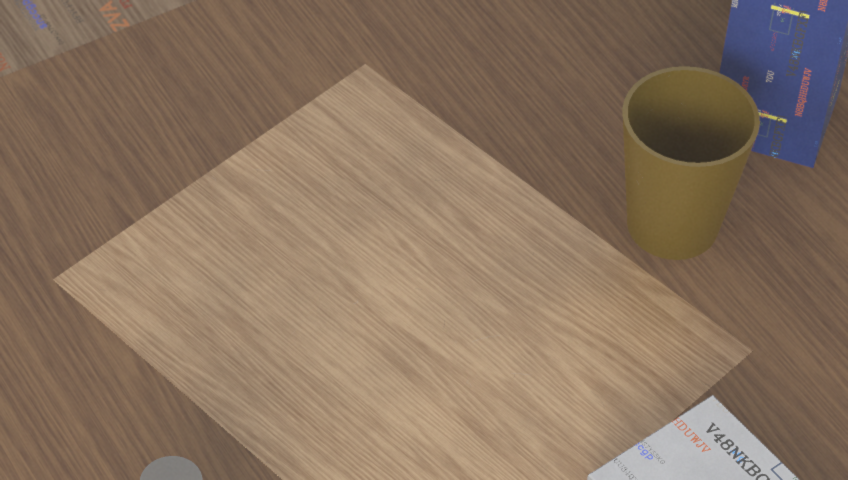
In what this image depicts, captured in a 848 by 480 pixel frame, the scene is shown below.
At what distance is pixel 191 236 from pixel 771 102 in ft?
1.203

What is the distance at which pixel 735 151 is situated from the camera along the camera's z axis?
139.4cm

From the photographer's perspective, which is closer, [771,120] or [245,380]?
[245,380]

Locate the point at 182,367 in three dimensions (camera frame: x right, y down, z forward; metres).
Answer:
(-0.140, 0.074, 1.353)

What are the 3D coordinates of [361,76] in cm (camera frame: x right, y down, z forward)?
(-4.1, -10.6, 150.9)

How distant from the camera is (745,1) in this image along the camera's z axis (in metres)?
1.385

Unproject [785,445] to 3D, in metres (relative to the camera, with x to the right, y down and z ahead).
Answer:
(0.207, 0.117, 1.330)

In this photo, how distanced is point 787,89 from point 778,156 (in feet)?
0.196

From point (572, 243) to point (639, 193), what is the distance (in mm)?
64

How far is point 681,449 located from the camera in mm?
1275

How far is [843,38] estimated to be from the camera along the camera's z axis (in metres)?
1.380

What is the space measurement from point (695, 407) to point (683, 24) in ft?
1.144

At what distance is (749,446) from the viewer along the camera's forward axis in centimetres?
127.7

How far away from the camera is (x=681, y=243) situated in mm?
1401

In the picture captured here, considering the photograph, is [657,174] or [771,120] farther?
[771,120]

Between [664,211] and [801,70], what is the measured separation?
12.6cm

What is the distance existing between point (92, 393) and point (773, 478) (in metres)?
0.390

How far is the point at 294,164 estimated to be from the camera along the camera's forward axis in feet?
4.782

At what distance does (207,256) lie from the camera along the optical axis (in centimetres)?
140.7

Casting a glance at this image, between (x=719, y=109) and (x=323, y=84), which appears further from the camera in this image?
(x=323, y=84)

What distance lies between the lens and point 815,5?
1368 millimetres
